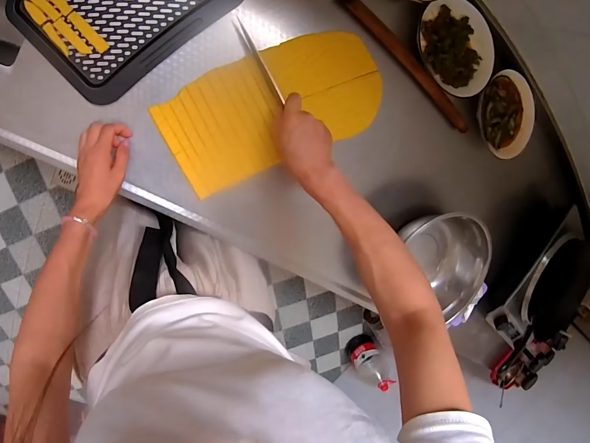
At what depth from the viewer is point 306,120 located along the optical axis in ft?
1.469

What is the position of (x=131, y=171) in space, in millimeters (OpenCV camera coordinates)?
(-230, -77, 476)

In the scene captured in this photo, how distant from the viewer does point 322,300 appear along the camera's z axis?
1.690 m

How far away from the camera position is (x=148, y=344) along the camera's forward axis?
0.316 metres

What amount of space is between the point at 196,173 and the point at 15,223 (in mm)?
1063

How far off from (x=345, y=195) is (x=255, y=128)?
17.2cm

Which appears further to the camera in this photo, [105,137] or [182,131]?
[182,131]

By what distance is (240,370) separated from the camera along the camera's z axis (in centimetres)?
25.5

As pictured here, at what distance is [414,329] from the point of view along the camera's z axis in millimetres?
336

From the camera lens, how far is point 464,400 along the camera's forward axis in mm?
267

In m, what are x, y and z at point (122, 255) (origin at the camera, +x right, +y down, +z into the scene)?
(-0.244, 0.045, 0.469)

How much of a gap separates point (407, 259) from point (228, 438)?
26.2 centimetres

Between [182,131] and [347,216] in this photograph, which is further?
[182,131]

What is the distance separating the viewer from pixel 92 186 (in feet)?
1.273

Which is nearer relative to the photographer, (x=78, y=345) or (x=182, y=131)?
(x=78, y=345)

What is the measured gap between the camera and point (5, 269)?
1.127 m

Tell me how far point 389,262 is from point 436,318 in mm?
78

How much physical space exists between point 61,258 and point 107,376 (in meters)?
0.144

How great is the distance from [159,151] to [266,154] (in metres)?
0.151

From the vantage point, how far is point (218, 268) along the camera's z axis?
1.590ft

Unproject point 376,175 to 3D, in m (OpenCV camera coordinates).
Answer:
(0.148, -0.084, 0.640)
